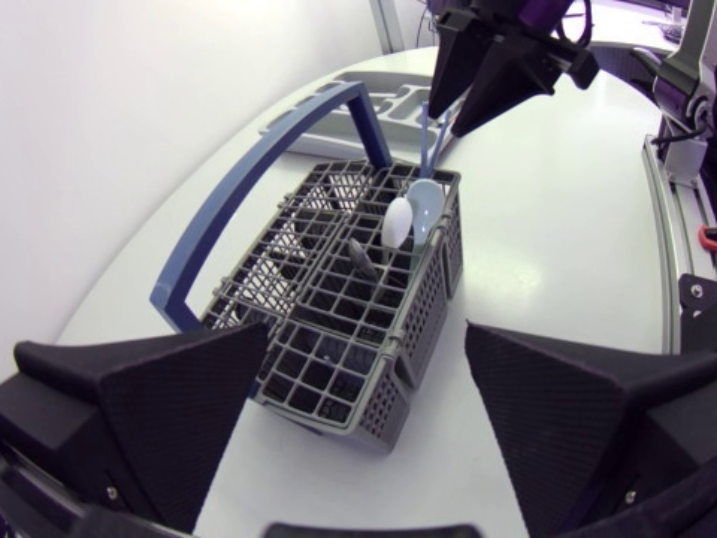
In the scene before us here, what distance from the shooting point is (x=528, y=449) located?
0.212 ft

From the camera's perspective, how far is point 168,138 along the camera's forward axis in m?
0.637

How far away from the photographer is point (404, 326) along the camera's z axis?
0.649ft

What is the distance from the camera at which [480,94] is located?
19.7cm

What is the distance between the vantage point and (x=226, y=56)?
0.684m

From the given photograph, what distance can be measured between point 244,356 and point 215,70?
33.11 inches

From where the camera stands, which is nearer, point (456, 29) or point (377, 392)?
point (377, 392)

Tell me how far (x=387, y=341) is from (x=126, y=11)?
0.789 metres

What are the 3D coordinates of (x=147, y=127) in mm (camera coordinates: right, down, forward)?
(-463, -294, 583)

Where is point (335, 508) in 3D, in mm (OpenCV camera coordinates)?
(-21, 203, 233)

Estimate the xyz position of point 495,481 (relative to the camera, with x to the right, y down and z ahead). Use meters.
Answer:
(0.105, 0.171, 0.214)

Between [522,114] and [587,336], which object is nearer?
[587,336]

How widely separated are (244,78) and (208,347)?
35.46 inches

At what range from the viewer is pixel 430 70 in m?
0.723

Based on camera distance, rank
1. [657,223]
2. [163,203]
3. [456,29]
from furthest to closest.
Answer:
1. [163,203]
2. [657,223]
3. [456,29]

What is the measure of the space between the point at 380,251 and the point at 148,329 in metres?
0.390

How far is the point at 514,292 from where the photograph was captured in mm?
313

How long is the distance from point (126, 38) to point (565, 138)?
85.9 cm

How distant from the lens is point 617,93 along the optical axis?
19.04 inches

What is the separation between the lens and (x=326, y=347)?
0.205m

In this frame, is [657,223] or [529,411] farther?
[657,223]

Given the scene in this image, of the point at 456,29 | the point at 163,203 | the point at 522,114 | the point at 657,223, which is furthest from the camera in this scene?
the point at 163,203

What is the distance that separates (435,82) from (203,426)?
27.2cm
